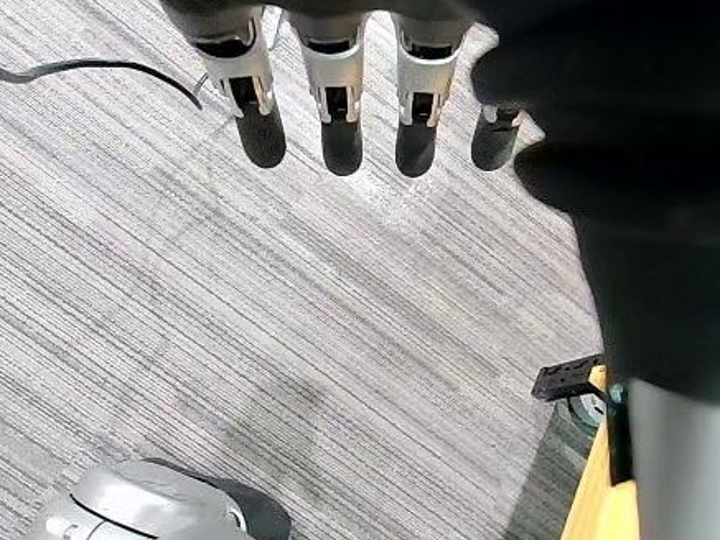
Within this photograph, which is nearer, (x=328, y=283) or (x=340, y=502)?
(x=340, y=502)

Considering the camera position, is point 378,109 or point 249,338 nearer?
point 249,338

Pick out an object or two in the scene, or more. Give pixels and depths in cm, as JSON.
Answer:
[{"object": "carpet floor", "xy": [99, 333], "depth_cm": 57.7}]

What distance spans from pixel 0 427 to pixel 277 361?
0.277 metres

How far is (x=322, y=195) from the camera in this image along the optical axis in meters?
0.716

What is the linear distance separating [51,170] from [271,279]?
286mm

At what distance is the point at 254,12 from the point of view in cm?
10.7

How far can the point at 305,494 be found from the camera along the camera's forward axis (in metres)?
0.589

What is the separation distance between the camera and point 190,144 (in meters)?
0.676

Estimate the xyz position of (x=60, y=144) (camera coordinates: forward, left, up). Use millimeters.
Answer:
(625, 364, 155)

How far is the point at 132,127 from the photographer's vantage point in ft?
2.163

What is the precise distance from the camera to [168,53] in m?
0.706

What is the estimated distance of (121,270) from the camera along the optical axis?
0.603m

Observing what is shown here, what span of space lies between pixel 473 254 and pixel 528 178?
2.385 feet

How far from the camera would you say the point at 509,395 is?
710 millimetres

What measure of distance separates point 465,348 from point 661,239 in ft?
2.254

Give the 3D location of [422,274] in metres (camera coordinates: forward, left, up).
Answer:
(0.729, -0.092, -0.005)
